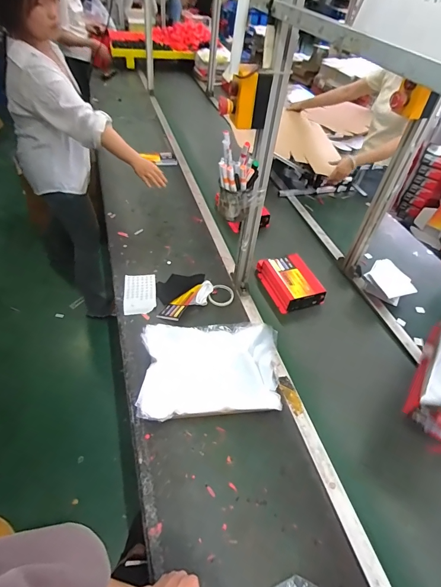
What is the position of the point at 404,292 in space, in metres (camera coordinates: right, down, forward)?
(0.652, -0.003, 1.170)

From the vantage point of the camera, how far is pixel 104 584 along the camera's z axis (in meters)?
0.351

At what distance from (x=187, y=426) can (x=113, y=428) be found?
0.947 m

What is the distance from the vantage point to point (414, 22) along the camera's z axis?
0.369 metres

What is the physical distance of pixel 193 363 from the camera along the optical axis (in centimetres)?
92.5

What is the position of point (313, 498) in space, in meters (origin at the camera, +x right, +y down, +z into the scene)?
(0.209, 0.460, 0.738)

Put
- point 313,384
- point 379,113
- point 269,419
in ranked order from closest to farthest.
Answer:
point 269,419, point 313,384, point 379,113

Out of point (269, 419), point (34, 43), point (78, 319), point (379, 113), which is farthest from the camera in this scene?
point (78, 319)

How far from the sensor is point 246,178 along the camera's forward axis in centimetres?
83.5

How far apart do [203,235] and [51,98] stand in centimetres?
75.5

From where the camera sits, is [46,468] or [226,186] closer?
[226,186]

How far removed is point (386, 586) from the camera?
2.084ft

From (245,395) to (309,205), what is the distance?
3.611 ft

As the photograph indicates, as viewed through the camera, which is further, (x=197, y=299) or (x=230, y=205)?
(x=197, y=299)

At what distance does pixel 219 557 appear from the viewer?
65.5 centimetres

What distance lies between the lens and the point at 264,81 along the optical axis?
0.690m

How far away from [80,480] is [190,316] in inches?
36.52

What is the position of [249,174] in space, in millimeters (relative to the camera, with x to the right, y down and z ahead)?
(74, -298, 831)

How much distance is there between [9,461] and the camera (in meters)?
1.591

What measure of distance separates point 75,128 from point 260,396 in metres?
1.250

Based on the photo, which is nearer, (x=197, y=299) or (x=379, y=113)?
(x=197, y=299)

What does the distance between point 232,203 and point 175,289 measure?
40.7 cm

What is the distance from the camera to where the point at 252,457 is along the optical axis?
77.4 cm
